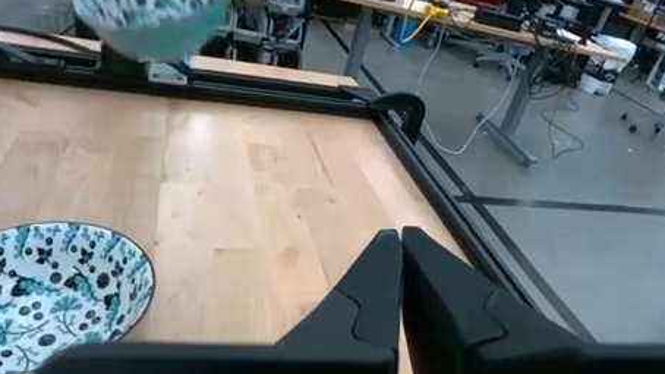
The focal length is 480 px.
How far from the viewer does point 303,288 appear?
15.87 inches

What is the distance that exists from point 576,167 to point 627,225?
0.610 meters

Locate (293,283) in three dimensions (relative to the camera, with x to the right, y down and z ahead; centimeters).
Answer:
(-3.2, 8.1, 40.5)

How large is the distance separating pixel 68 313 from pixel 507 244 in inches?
79.37

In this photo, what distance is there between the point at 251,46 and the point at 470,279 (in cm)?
237.2

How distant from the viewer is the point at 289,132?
0.641m

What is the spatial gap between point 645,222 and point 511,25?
132.8 centimetres

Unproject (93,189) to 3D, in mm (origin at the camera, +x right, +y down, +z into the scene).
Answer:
(-224, 2, 450)

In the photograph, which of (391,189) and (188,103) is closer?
(391,189)

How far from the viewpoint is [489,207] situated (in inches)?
92.04

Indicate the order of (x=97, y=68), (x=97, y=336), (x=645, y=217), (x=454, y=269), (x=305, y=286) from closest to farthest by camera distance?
1. (x=454, y=269)
2. (x=97, y=336)
3. (x=305, y=286)
4. (x=97, y=68)
5. (x=645, y=217)

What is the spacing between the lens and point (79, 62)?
649 millimetres

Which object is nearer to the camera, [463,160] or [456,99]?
[463,160]

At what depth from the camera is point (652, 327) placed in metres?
1.815

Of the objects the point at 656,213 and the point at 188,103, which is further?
the point at 656,213

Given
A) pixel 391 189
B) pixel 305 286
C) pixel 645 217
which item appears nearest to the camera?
pixel 305 286

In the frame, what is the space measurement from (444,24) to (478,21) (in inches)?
9.38

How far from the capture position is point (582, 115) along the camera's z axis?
13.257ft

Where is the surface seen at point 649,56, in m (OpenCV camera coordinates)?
(3.179, -1.305, 4.529)

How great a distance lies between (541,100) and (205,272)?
425.6 centimetres

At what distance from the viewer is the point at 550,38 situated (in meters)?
2.461

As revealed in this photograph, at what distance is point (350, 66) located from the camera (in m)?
2.666

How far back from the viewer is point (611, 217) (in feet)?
8.323
